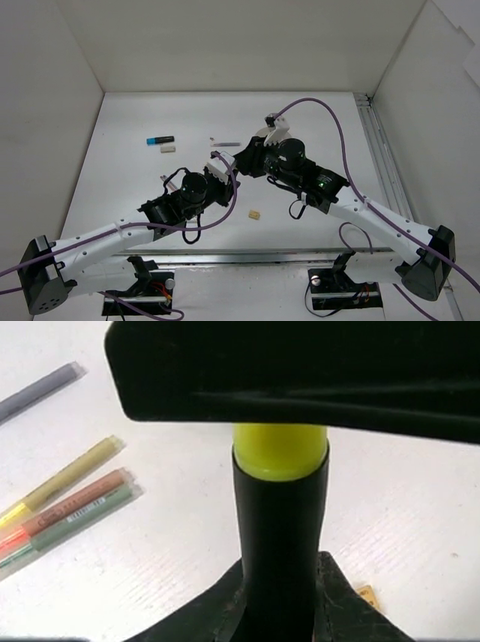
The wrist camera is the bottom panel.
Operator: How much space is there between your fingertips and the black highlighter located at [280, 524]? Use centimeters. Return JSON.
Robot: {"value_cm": 6.3}
